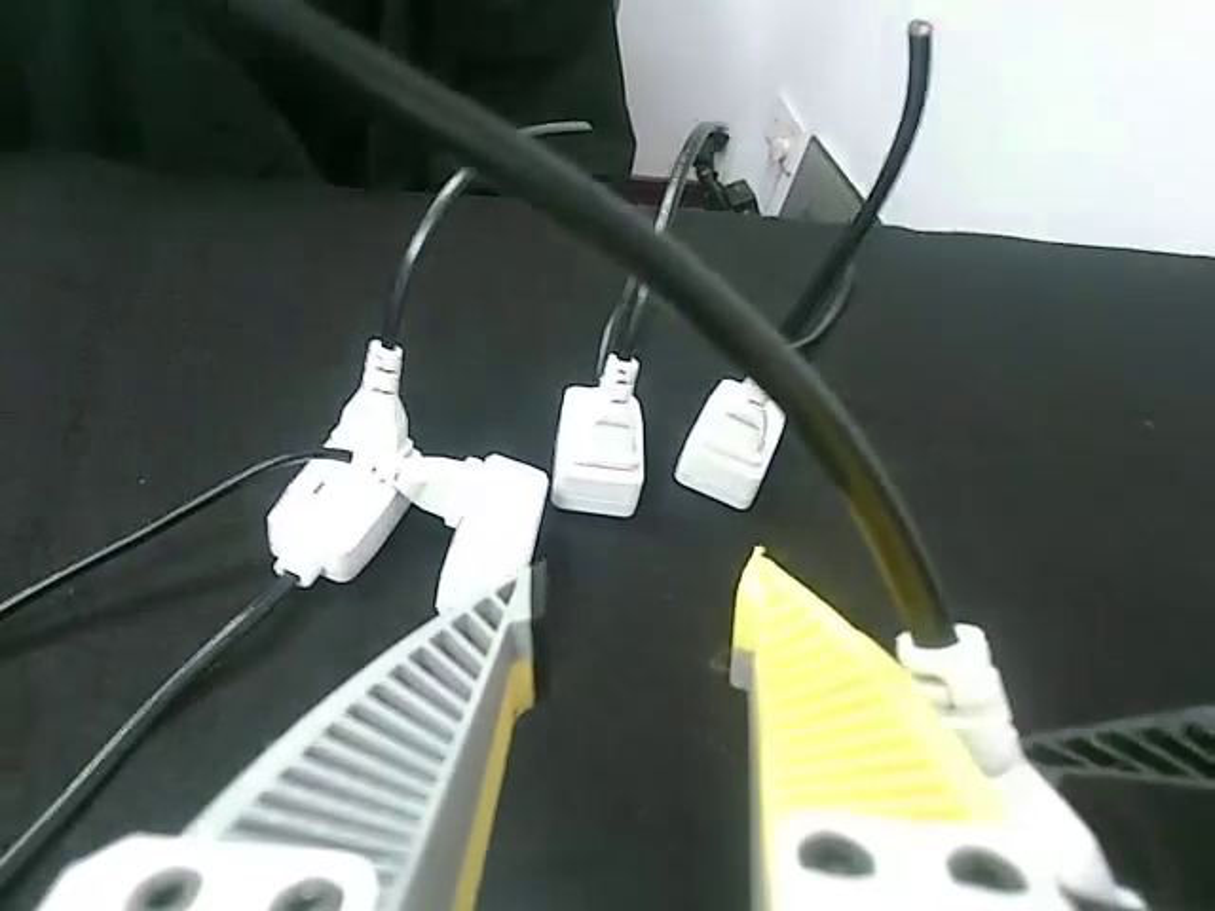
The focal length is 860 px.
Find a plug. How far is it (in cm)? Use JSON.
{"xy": [728, 454], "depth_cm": 30.8}
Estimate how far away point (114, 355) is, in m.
0.314
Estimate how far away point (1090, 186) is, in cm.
76.8
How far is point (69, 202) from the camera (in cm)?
37.3
